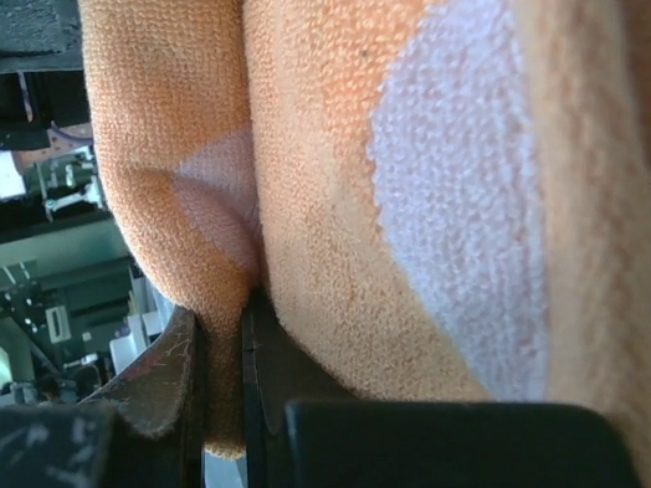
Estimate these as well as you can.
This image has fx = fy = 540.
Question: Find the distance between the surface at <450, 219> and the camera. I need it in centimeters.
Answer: 8.1 centimeters

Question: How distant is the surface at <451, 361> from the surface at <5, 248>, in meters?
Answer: 4.408 meters

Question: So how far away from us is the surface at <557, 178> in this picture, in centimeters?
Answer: 6.7 centimeters

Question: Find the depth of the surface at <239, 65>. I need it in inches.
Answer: 4.4 inches

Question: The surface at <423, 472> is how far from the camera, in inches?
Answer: 1.3 inches

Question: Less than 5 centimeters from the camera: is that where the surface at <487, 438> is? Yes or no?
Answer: Yes

